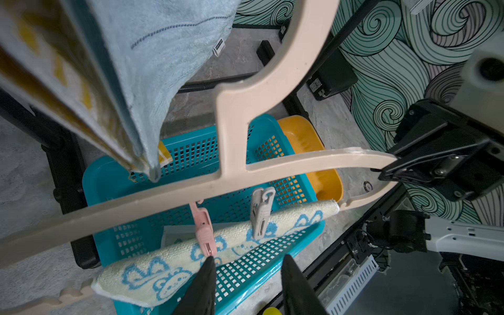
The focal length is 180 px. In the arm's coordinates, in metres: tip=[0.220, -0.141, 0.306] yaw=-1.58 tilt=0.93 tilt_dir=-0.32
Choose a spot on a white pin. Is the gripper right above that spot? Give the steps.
White pin: pixel (260, 213)
Where the gripper would land: (193, 246)
Error right in the picture ≈ 0.037 m
Error up in the picture ≈ 0.032 m
Picture right, in the arm's axes = (cos(yaw), sin(yaw)) = (cos(-1.58), sin(-1.58)) = (-0.009, -1.000)
Picture up, in the arm's axes = (-sin(yaw), cos(yaw)) = (1.000, -0.009)
Move = error right × picture right + error up × picture up = 0.037 × (-0.009, -1.000) + 0.032 × (1.000, -0.009) = (0.032, -0.037) m
New position = tip + move = (0.220, -0.141) + (0.032, -0.037) = (0.252, -0.178) m
Distance to move = √(0.032² + (-0.037)²) = 0.049 m
Lined up (within 0.02 m)? 0.049 ≥ 0.02, so no
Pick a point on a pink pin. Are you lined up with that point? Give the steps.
Pink pin: pixel (203, 229)
Where the gripper would land: (193, 246)
Error right in the picture ≈ -0.014 m (measured in the arm's xy plane; from this camera angle, the point appears right of the landing spot)
Error up in the picture ≈ 0.018 m
Picture right, in the arm's axes = (cos(yaw), sin(yaw)) = (cos(-1.58), sin(-1.58)) = (-0.009, -1.000)
Picture up, in the arm's axes = (-sin(yaw), cos(yaw)) = (1.000, -0.009)
Move = error right × picture right + error up × picture up = -0.014 × (-0.009, -1.000) + 0.018 × (1.000, -0.009) = (0.018, 0.014) m
New position = tip + move = (0.220, -0.141) + (0.018, 0.014) = (0.238, -0.127) m
Distance to move = √(0.018² + 0.014²) = 0.023 m
Lined up (within 0.02 m)? 0.023 ≥ 0.02, so no
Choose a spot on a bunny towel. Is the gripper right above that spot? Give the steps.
Bunny towel: pixel (152, 272)
Where the gripper would land: (193, 246)
Error right in the picture ≈ -0.053 m
Error up in the picture ≈ -0.017 m
Picture right, in the arm's axes = (cos(yaw), sin(yaw)) = (cos(-1.58), sin(-1.58)) = (-0.009, -1.000)
Picture up, in the arm's axes = (-sin(yaw), cos(yaw)) = (1.000, -0.009)
Move = error right × picture right + error up × picture up = -0.053 × (-0.009, -1.000) + (-0.017) × (1.000, -0.009) = (-0.017, 0.053) m
New position = tip + move = (0.220, -0.141) + (-0.017, 0.053) = (0.203, -0.088) m
Distance to move = √((-0.017)² + 0.053²) = 0.056 m
Lined up (within 0.02 m)? 0.056 ≥ 0.02, so no
